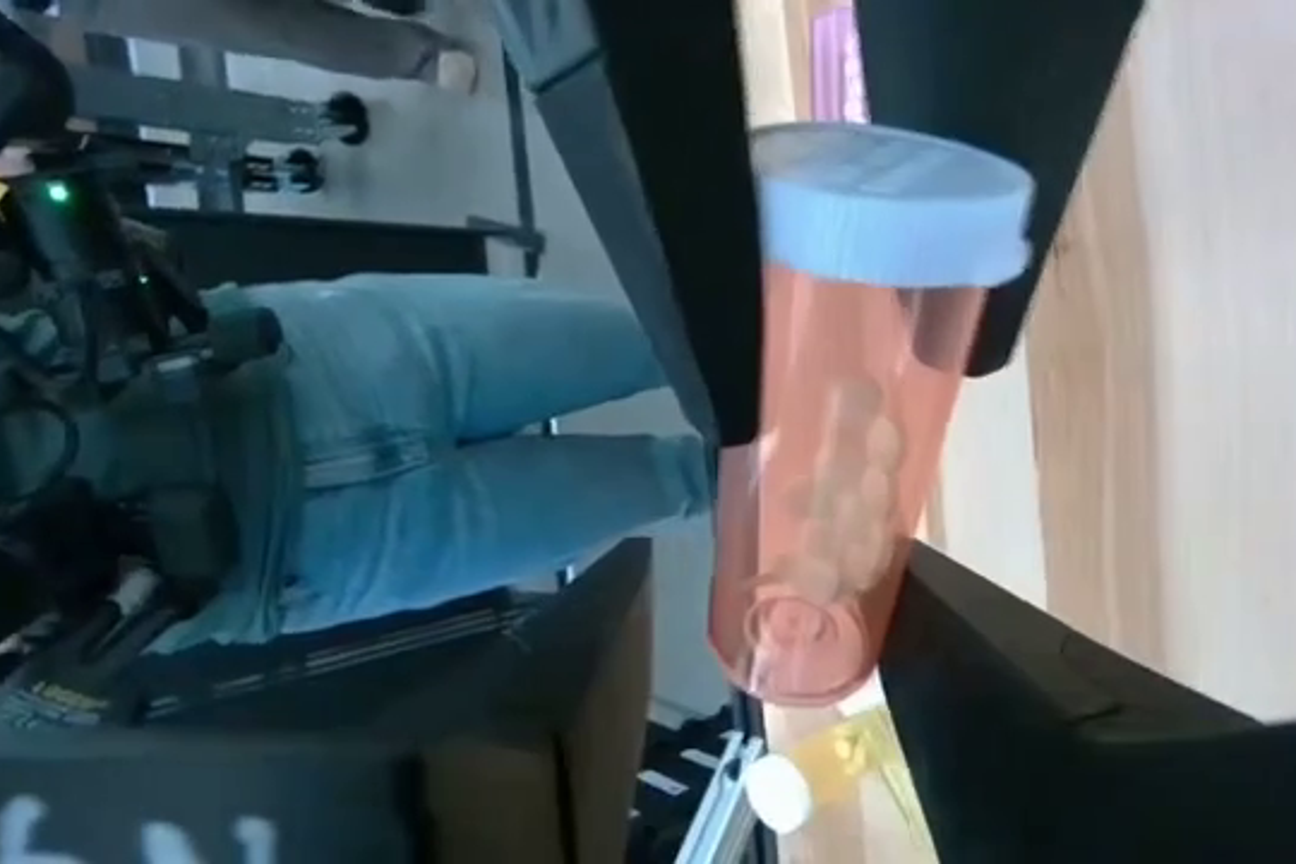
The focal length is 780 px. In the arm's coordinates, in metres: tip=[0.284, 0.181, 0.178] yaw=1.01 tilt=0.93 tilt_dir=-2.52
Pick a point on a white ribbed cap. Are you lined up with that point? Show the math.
White ribbed cap: at (896, 212)
Where the gripper would land if it went straight down: (1213, 484)
Offset right in the image ≈ 0.041 m (measured in the arm's xy plane; from this camera angle, the point appears left of the landing spot)
Offset up in the image ≈ 0.039 m
Image right, in the arm's axes = (cos(yaw), sin(yaw)) = (cos(1.01), sin(1.01)) = (0.532, 0.847)
Image up, in the arm's axes = (-sin(yaw), cos(yaw)) = (-0.847, 0.532)
Move = offset right × image right + offset up × image up = 0.041 × (0.532, 0.847) + 0.039 × (-0.847, 0.532) = (-0.011, 0.055) m
Goal = tip + move = (0.284, 0.181) + (-0.011, 0.055) = (0.273, 0.236) m
Length of the move = √((-0.011)² + 0.055²) = 0.056 m
Lined up (within 0.02 m)? 0.056 ≥ 0.02, so no
